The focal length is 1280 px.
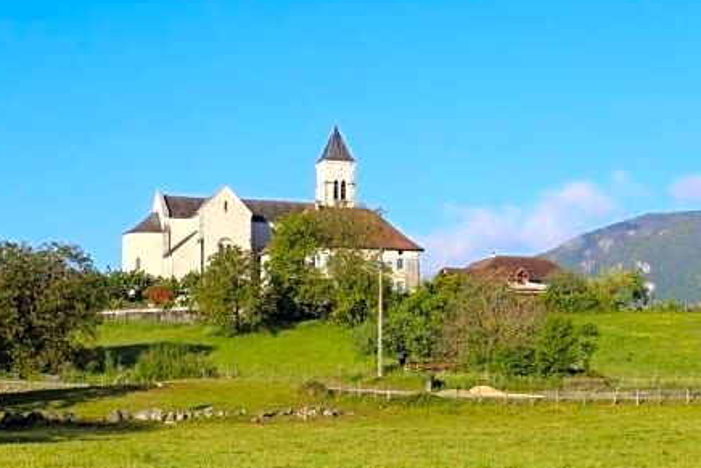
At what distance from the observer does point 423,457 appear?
1192 inches

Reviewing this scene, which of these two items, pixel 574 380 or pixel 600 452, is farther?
pixel 574 380

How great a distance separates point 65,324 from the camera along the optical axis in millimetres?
75080

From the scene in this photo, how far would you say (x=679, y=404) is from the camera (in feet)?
206

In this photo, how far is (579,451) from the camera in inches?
1305

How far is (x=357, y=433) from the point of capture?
4452 centimetres

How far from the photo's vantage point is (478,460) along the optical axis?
29101mm

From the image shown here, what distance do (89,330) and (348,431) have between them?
36.2m

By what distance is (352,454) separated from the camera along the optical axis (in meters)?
32.2

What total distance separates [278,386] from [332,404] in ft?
32.9

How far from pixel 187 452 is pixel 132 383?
47620 mm

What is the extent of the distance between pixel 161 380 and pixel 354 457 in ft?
170

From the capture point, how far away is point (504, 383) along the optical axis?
7703cm

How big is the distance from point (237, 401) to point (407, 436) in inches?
1053

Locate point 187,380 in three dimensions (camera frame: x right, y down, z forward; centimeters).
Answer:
(-995, 902, 7986)

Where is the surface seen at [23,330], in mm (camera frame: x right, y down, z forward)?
(-18136, 5415, 73450)

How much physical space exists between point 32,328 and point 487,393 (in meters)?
26.0

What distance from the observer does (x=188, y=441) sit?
39807 millimetres

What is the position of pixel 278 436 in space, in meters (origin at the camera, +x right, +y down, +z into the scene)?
(-2.35, 6.75, 42.87)
